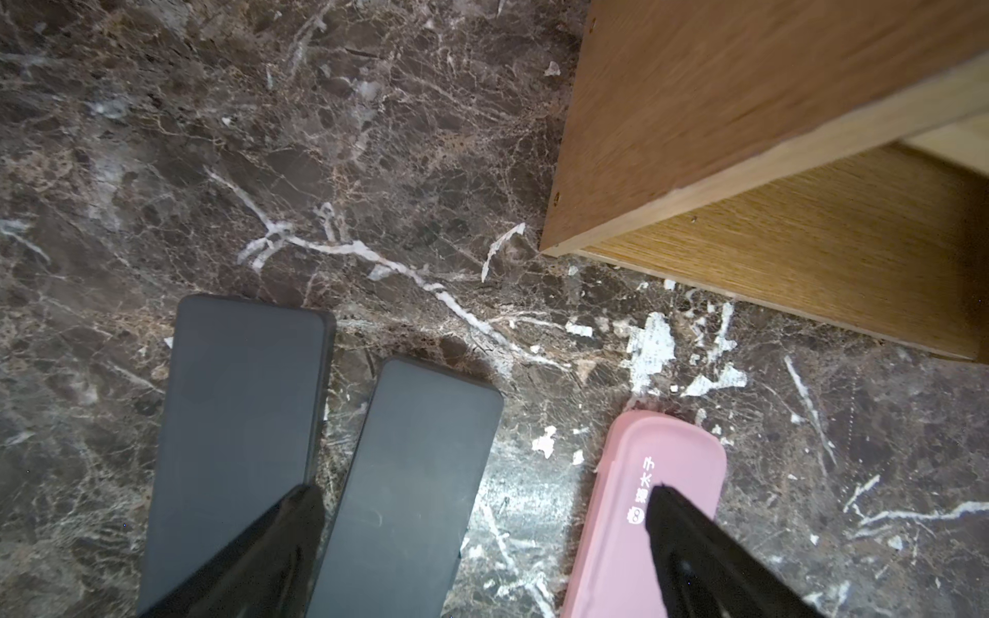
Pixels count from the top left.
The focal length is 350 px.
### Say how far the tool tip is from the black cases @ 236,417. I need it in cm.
13.8

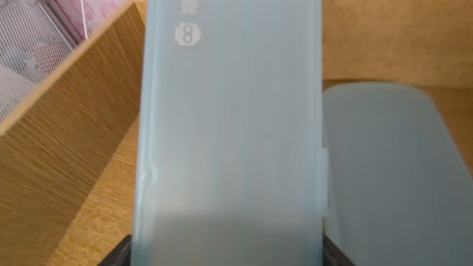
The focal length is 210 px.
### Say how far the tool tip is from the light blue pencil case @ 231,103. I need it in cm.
6.3

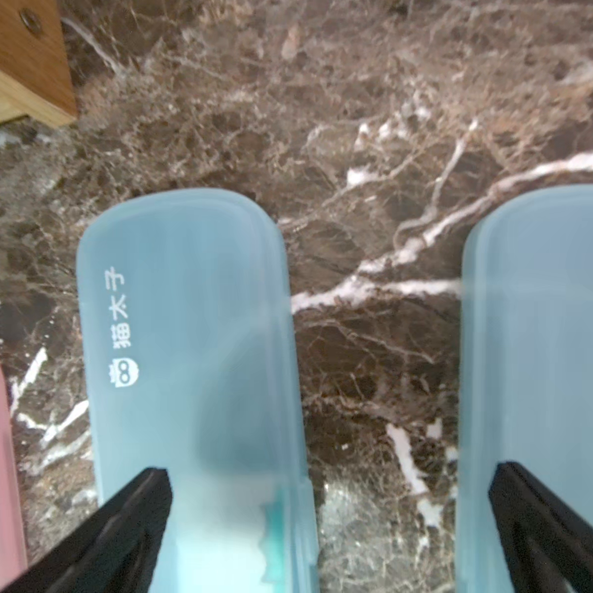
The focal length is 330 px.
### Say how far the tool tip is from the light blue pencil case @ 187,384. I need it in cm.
6.8

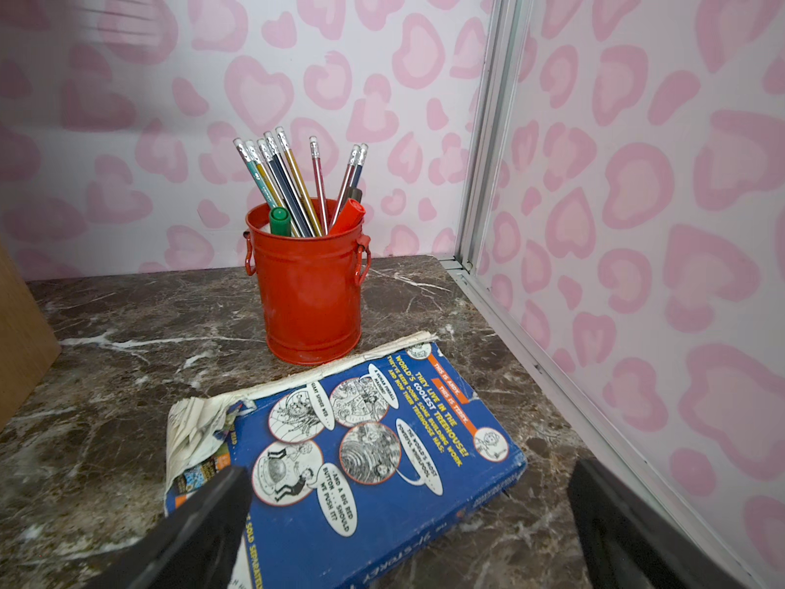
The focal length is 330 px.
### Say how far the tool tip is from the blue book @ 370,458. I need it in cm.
11.7

